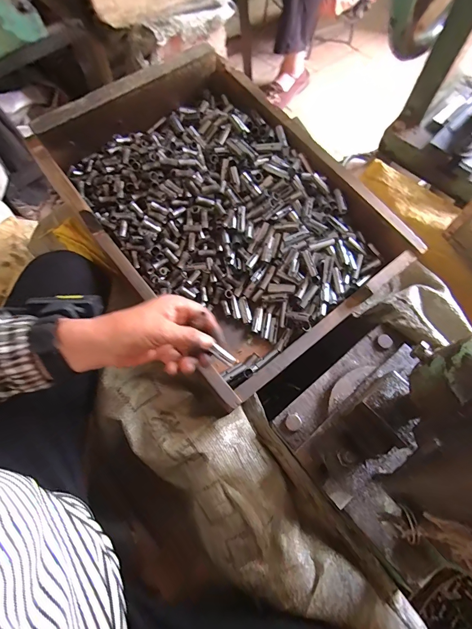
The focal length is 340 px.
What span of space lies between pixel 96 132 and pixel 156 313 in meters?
0.338

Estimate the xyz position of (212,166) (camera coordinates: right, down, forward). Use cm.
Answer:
(-3.4, -21.4, 49.2)

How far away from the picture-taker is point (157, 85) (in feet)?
1.664

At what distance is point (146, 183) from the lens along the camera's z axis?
46.8cm

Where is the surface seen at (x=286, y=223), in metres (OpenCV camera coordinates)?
(0.072, -0.131, 0.485)

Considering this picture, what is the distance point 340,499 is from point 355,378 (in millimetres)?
140

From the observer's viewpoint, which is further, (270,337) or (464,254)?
(464,254)

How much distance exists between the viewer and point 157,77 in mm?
503

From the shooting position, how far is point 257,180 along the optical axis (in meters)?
0.486

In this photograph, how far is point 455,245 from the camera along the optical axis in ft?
1.909

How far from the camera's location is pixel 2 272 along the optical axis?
2.182 ft

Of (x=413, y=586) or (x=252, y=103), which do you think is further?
(x=252, y=103)

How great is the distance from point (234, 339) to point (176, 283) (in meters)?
0.114

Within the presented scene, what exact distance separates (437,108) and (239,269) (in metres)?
0.508

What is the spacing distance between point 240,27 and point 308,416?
4.173 ft

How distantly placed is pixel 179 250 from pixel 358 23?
1.527 meters

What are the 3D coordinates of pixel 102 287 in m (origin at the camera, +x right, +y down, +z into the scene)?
(-0.197, -0.040, 0.501)

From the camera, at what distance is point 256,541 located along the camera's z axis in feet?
1.285

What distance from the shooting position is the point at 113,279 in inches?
19.94

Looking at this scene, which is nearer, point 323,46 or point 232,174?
point 232,174

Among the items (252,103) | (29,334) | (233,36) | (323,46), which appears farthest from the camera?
(323,46)

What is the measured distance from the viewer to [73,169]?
50.9 centimetres

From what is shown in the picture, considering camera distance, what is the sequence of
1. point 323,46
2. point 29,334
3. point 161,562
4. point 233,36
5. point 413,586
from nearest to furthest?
point 29,334
point 413,586
point 161,562
point 233,36
point 323,46
